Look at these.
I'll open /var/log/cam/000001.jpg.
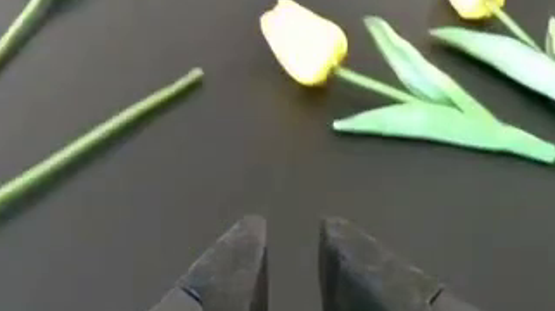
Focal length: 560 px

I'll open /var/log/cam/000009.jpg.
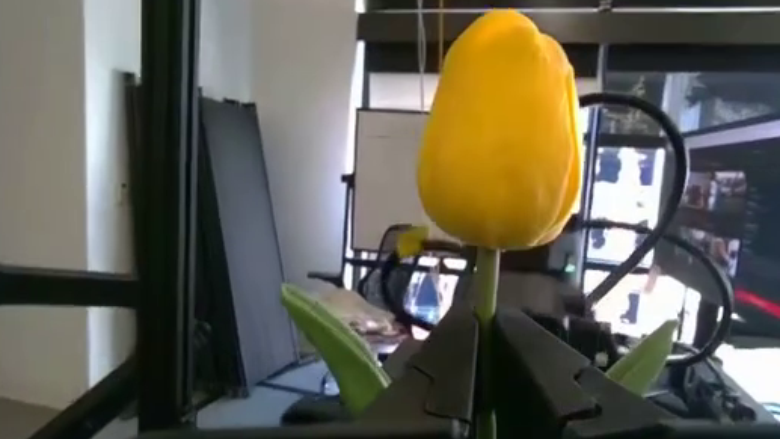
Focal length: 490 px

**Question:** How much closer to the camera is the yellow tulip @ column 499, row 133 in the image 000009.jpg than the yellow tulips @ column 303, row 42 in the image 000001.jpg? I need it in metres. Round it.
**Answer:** 0.18 metres

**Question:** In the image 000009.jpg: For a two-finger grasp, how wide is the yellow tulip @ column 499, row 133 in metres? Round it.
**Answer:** 0.03 metres

